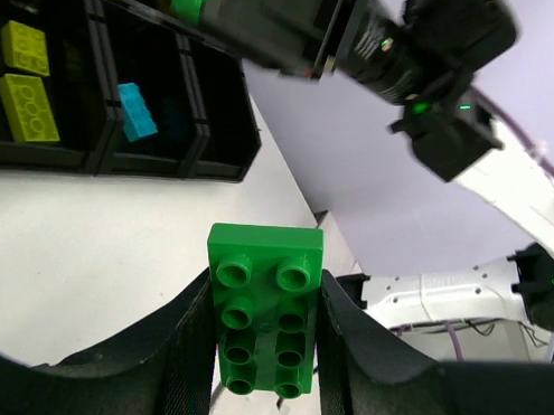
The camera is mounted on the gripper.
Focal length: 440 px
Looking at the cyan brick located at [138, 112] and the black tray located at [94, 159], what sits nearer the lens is the black tray.
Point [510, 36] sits 31.6 centimetres from the camera.
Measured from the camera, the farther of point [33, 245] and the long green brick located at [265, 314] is point [33, 245].
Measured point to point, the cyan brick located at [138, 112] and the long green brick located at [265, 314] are 44.8 centimetres apart.
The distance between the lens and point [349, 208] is 86.6 centimetres.
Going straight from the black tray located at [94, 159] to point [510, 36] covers 37.3 centimetres.
